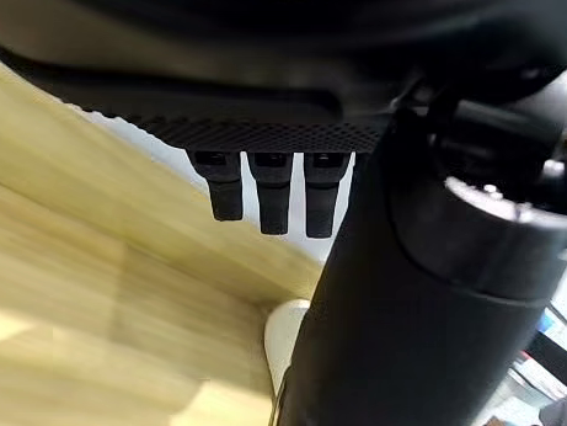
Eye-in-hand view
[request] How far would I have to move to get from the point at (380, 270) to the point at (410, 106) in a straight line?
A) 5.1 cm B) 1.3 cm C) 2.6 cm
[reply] C
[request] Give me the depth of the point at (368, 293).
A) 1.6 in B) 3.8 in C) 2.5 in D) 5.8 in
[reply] C
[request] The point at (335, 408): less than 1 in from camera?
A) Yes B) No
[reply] B
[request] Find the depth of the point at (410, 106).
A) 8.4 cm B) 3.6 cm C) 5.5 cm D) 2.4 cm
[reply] C
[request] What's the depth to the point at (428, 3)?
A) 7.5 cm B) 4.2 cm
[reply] B
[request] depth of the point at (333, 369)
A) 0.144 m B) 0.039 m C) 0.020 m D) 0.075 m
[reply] D
